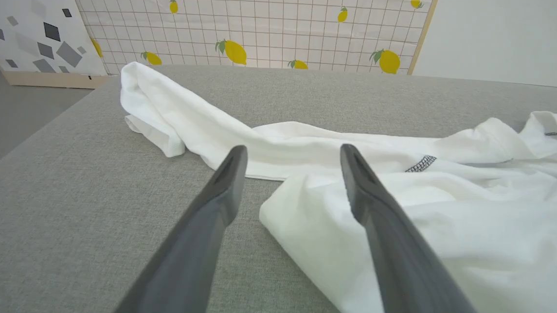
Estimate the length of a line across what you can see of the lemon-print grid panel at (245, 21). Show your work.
Physical size ≈ 125.3 cm
Edges: (84, 21), (426, 21)
Apparent size = 426 − 84 = 342 px
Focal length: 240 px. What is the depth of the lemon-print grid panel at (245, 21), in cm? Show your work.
Distance from the camera = focal length × physical size / apparent size = 240 × 125.3 / 342 = 87.9 cm
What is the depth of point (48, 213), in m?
0.191
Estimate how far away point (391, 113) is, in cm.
30.6
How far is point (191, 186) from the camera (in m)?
0.213
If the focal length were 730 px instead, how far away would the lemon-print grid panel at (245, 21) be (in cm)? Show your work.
Distance from the camera = focal length × physical size / apparent size = 730 × 125.3 / 342 = 267.5 cm
